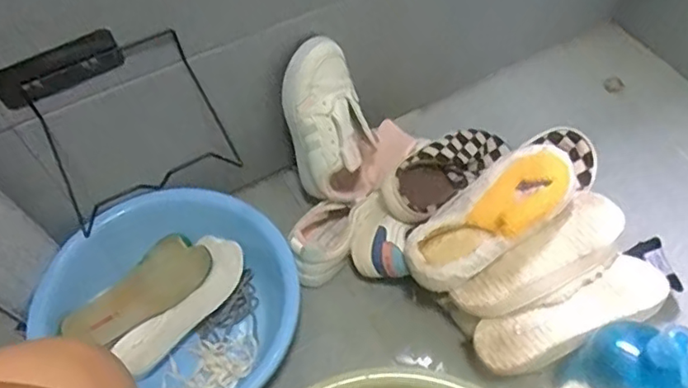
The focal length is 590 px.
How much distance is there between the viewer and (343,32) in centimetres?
82.8

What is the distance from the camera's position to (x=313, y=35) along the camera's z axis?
2.538 feet

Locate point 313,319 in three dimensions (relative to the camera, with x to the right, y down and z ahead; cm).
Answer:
(-4.4, 17.9, 84.4)

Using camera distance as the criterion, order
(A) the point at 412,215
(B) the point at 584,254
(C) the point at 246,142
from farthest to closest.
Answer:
1. (C) the point at 246,142
2. (A) the point at 412,215
3. (B) the point at 584,254

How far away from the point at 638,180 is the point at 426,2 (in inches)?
17.32

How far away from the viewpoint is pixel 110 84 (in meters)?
0.69

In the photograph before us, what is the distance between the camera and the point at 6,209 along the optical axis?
0.69 metres

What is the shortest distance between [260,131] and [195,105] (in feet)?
0.50

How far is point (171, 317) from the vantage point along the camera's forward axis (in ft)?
2.68

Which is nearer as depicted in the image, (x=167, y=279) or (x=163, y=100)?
(x=163, y=100)

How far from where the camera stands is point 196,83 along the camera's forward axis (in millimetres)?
734

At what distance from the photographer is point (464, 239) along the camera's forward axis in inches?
29.11

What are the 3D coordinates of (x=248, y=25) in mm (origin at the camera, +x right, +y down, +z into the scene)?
(-117, -207, 723)

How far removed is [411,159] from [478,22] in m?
0.29

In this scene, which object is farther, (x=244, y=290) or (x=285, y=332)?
(x=244, y=290)

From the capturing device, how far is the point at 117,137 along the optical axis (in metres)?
0.73

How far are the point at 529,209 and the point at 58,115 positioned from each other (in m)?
0.56

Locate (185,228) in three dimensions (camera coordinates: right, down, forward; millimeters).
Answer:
(-231, 50, 858)

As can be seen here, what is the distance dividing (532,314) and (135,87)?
1.805 feet

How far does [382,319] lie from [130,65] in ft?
1.53

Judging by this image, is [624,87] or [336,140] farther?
[624,87]

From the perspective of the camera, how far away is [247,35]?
2.391ft

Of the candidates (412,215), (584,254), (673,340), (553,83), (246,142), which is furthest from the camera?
(553,83)
